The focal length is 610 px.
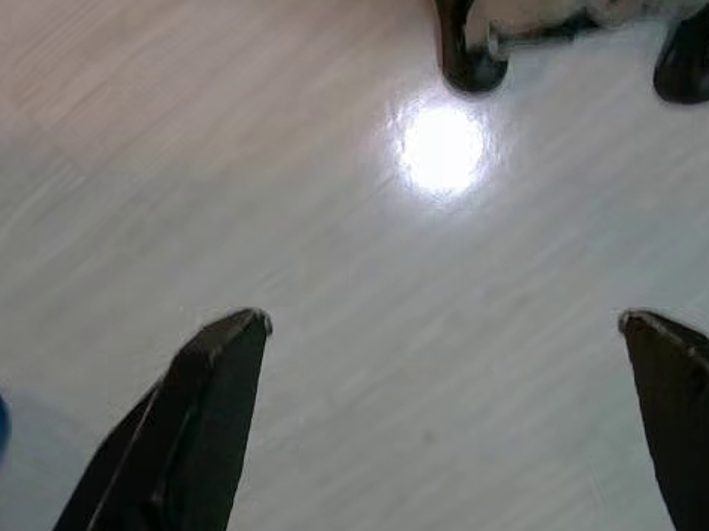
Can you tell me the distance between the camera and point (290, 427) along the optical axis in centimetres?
67.5

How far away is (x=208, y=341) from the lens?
9.2 cm

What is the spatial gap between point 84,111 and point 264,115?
0.507 feet

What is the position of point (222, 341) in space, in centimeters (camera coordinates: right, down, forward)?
(-1.9, 1.1, 9.2)

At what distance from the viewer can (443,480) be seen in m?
0.72

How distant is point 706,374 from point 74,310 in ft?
2.05

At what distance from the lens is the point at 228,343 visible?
9.2 cm

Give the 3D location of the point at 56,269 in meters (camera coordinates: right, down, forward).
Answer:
(-0.283, 0.003, 0.602)

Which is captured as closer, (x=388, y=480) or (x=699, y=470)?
(x=699, y=470)

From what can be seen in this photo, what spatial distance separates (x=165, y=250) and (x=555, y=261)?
15.16 inches

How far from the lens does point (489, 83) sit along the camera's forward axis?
53.5 cm

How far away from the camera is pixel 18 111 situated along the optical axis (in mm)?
545

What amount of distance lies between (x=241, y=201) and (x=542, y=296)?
1.044 ft

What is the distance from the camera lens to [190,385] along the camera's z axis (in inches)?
3.25

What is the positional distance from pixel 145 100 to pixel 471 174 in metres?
0.30

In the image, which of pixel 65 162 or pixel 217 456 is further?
pixel 65 162

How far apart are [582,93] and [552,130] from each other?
4.3cm

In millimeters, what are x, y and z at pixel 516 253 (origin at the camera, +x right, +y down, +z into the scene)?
(164, -12, 607)

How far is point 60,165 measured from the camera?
563 mm

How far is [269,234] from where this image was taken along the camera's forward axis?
59.4 centimetres

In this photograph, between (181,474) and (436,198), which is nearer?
(181,474)
